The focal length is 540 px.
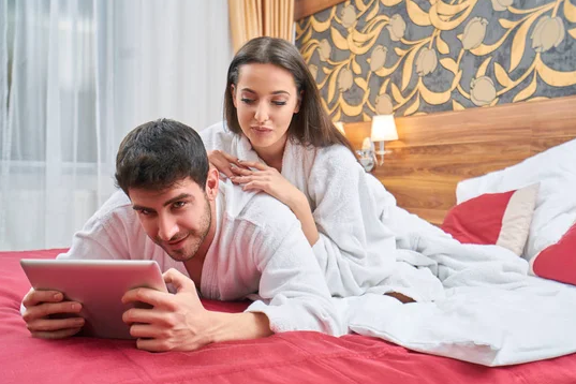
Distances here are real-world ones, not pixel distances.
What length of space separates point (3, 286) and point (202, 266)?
0.60m

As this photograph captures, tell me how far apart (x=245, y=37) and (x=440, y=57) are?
172 cm

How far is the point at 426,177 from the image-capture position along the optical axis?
3336 millimetres

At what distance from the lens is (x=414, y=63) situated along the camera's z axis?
346cm

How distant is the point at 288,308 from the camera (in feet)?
3.96

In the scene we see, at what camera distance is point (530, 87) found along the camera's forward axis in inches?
109

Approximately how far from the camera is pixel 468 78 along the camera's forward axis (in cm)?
310

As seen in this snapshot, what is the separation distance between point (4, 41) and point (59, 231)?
1.22 m

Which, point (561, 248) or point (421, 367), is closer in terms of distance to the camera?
point (421, 367)

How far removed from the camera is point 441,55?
327 centimetres

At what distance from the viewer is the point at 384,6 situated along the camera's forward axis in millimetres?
3712

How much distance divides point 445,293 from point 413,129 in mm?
1887

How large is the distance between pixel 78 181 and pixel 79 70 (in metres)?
0.74

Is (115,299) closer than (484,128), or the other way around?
(115,299)

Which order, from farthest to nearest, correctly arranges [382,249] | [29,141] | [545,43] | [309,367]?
[29,141], [545,43], [382,249], [309,367]

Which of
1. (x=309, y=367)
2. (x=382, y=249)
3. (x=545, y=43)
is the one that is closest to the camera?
(x=309, y=367)

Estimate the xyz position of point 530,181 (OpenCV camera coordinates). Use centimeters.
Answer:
(107, -5, 240)

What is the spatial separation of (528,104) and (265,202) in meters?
1.87

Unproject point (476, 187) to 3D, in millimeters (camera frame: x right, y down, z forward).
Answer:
(949, -25, 2737)

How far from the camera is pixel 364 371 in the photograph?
104 cm

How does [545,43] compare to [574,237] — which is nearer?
[574,237]

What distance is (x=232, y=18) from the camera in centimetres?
433

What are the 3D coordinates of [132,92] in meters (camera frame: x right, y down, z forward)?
(-1.10, -0.70, 3.78)
